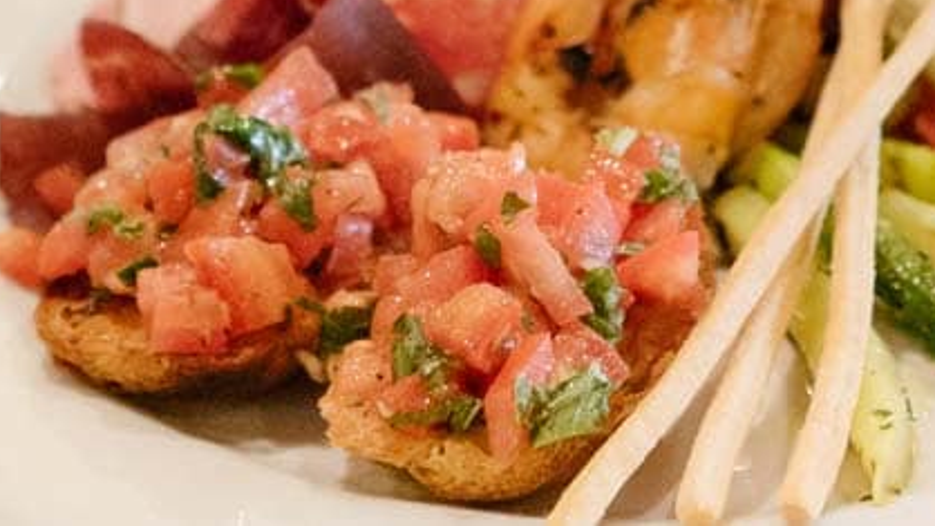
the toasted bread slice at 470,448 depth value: 551 millimetres
